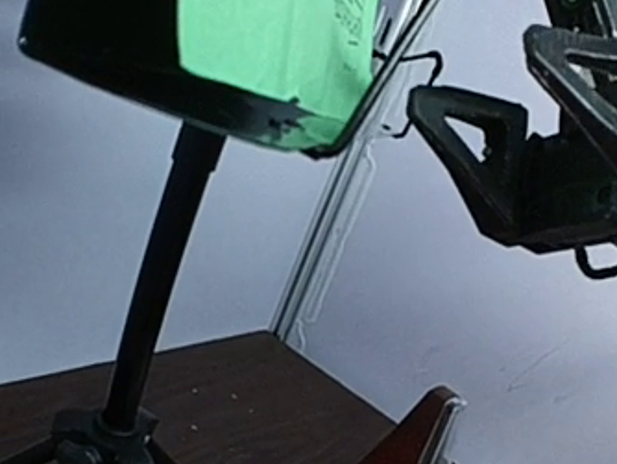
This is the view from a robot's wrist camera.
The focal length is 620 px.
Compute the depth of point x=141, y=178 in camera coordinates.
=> Approx. 0.742 meters.
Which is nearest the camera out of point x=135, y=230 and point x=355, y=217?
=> Point x=135, y=230.
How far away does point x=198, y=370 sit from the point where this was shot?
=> Approx. 0.876 meters.
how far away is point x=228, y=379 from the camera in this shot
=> Approx. 0.883 meters.
